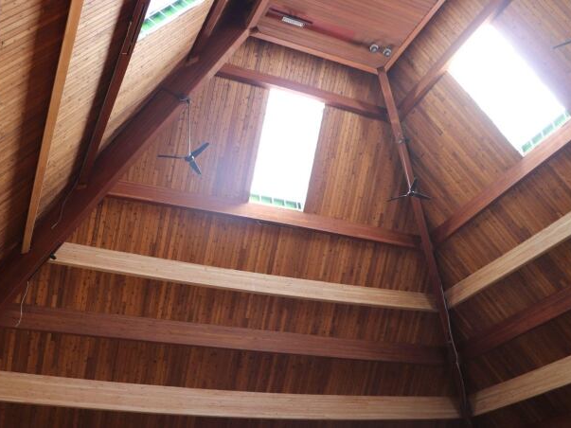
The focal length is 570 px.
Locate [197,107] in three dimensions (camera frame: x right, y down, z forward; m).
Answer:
(-1.38, -1.67, 8.98)

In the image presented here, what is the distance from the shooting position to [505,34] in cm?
805

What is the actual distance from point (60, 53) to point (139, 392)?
6133 millimetres

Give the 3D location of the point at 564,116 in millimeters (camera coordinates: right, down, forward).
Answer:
(3907, -1358, 8170)

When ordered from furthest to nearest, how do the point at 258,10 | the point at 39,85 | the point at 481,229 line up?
the point at 481,229 > the point at 258,10 > the point at 39,85

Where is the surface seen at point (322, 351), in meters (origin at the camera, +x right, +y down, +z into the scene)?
(0.64, 2.38, 9.95)

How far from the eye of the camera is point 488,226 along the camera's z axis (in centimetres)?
934

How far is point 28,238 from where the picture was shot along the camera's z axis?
679 cm

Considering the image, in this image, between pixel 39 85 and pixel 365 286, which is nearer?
pixel 39 85

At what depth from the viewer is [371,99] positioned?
395 inches

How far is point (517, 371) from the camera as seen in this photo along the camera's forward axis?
9923 mm

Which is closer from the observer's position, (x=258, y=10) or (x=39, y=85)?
(x=39, y=85)

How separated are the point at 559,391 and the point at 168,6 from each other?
830cm

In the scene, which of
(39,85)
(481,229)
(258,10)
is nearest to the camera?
(39,85)

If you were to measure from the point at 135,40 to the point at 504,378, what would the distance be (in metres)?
8.43

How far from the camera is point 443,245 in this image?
33.5ft

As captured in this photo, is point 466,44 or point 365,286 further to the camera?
point 365,286

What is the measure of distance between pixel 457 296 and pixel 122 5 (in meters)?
7.56

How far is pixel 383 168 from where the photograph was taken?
10.2 meters

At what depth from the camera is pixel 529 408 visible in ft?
32.9

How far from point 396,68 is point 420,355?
5113 millimetres

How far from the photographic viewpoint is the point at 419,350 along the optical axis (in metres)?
10.6

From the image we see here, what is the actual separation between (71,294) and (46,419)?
2113 mm
